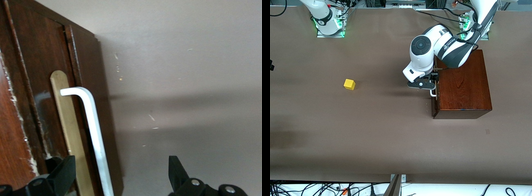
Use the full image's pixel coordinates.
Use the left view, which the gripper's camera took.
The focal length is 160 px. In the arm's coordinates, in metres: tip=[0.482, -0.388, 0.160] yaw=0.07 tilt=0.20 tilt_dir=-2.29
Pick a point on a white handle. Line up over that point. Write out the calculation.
White handle: at (94, 126)
Where the gripper would land: (138, 111)
Error right in the image: about -0.032 m
Error up in the image: about 0.029 m, ignoring height (the point only appears below the landing spot because of the viewpoint)
Image right, in the arm's axes = (cos(yaw), sin(yaw)) = (cos(0.07), sin(0.07)) = (0.998, 0.070)
Image up, in the arm's axes = (-sin(yaw), cos(yaw)) = (-0.070, 0.998)
Move = error right * image right + error up * image up = -0.032 * (0.998, 0.070) + 0.029 * (-0.070, 0.998) = (-0.034, 0.027) m
Goal = tip + move = (0.482, -0.388) + (-0.034, 0.027) = (0.448, -0.361) m
Distance to move = sqrt((-0.034)^2 + 0.027^2) = 0.043 m
Lined up before moving (within 0.02 m)? 0.043 >= 0.02, so no
